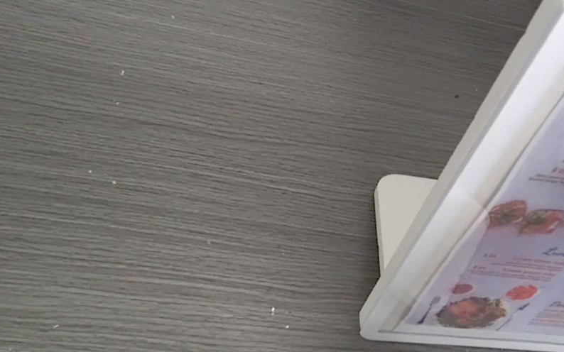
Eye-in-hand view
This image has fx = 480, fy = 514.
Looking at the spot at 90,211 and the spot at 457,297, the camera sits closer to the spot at 457,297.
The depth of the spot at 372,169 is 33.3 centimeters.
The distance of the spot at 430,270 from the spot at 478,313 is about 6.1 centimeters.
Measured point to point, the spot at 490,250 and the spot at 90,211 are 22.4 centimeters apart.
